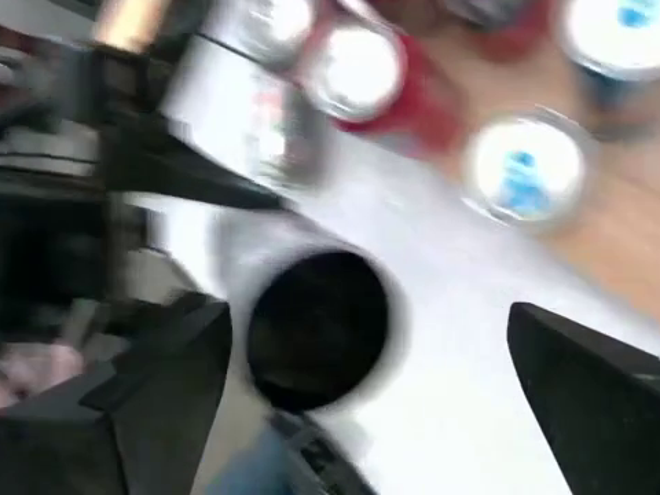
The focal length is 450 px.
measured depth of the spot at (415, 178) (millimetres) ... 393
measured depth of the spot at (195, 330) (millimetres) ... 84
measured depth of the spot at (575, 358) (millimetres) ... 87
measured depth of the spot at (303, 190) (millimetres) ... 429
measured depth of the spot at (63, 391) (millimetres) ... 62
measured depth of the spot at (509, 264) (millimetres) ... 353
